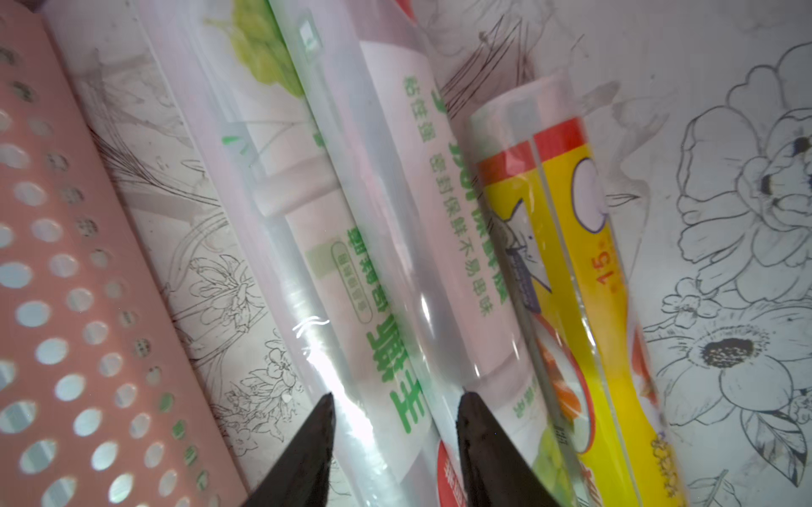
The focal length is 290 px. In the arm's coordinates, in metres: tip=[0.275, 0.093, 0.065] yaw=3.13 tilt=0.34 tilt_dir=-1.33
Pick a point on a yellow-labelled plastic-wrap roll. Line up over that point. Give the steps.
Yellow-labelled plastic-wrap roll: at (539, 180)
Where the gripper would land: (404, 381)
Error right in the image ~ 0.046 m
Error up in the image ~ 0.072 m
Image right, in the arm's axes = (cos(yaw), sin(yaw)) = (cos(3.13), sin(3.13)) = (-1.000, 0.012)
Image up, in the arm's axes = (-sin(yaw), cos(yaw)) = (-0.012, -1.000)
Move = error right * image right + error up * image up = 0.046 * (-1.000, 0.012) + 0.072 * (-0.012, -1.000) = (-0.047, -0.071) m
New position = tip + move = (0.275, 0.093) + (-0.047, -0.071) = (0.228, 0.022) m
Length of the move = sqrt((-0.047)**2 + (-0.071)**2) = 0.085 m
Lined up before moving (within 0.02 m)? 0.085 >= 0.02, so no
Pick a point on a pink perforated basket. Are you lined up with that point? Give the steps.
Pink perforated basket: at (111, 434)
Where the gripper would land: (404, 381)
Error right in the image ~ -0.121 m
Error up in the image ~ -0.025 m
Image right, in the arm's axes = (cos(yaw), sin(yaw)) = (cos(3.13), sin(3.13)) = (-1.000, 0.012)
Image up, in the arm's axes = (-sin(yaw), cos(yaw)) = (-0.012, -1.000)
Move = error right * image right + error up * image up = -0.121 * (-1.000, 0.012) + (-0.025) * (-0.012, -1.000) = (0.121, 0.024) m
New position = tip + move = (0.275, 0.093) + (0.121, 0.024) = (0.396, 0.117) m
Length of the move = sqrt(0.121**2 + 0.024**2) = 0.123 m
Lined up (within 0.02 m)? 0.123 >= 0.02, so no
